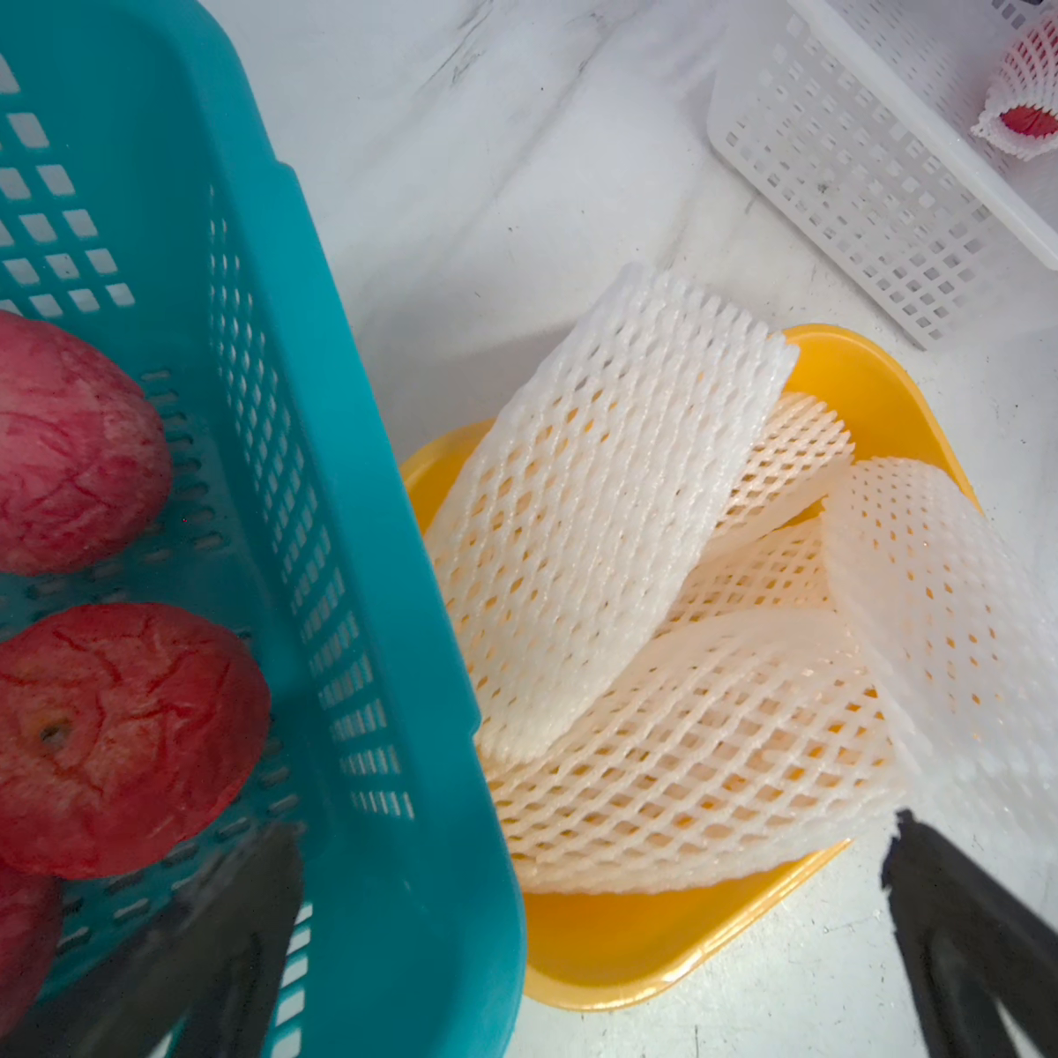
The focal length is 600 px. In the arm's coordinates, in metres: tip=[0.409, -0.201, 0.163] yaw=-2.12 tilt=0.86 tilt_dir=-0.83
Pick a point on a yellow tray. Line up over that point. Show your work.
Yellow tray: pixel (633, 943)
Spot straight below the gripper: (508, 806)
Gap right in the image: about 0.037 m
Gap up in the image: about -0.035 m
Image right, in the arm's axes = (cos(yaw), sin(yaw)) = (cos(-2.12), sin(-2.12)) = (-0.522, -0.853)
Image up, in the arm's axes = (-sin(yaw), cos(yaw)) = (0.853, -0.522)
Move = gap right * image right + gap up * image up = 0.037 * (-0.522, -0.853) + (-0.035) * (0.853, -0.522) = (-0.049, -0.013) m
New position = tip + move = (0.409, -0.201) + (-0.049, -0.013) = (0.360, -0.214) m
Length of the move = sqrt((-0.049)^2 + (-0.013)^2) = 0.051 m
Lined up already (within 0.02 m)? 0.051 >= 0.02, so no
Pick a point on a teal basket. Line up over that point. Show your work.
Teal basket: pixel (357, 568)
Spot straight below the gripper: (508, 806)
Gap right in the image: about -0.046 m
Gap up in the image: about 0.050 m
Image right, in the arm's axes = (cos(yaw), sin(yaw)) = (cos(-2.12), sin(-2.12)) = (-0.522, -0.853)
Image up, in the arm's axes = (-sin(yaw), cos(yaw)) = (0.853, -0.522)
Move = gap right * image right + gap up * image up = -0.046 * (-0.522, -0.853) + 0.050 * (0.853, -0.522) = (0.067, 0.013) m
New position = tip + move = (0.409, -0.201) + (0.067, 0.013) = (0.476, -0.188) m
Length of the move = sqrt(0.067^2 + 0.013^2) = 0.068 m
Lined up already (within 0.02 m)? 0.068 >= 0.02, so no
